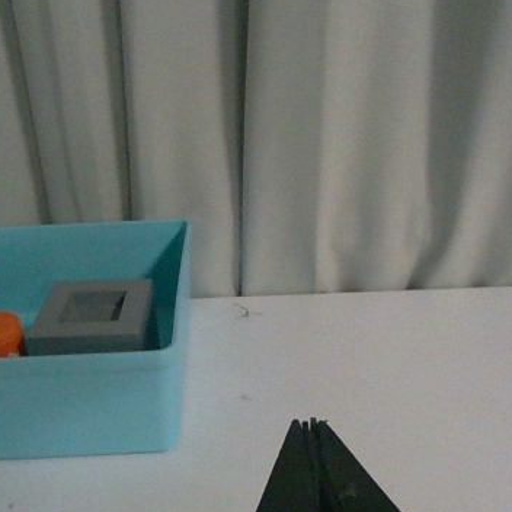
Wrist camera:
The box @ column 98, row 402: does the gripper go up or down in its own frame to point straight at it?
down

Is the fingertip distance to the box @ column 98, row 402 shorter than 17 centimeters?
no

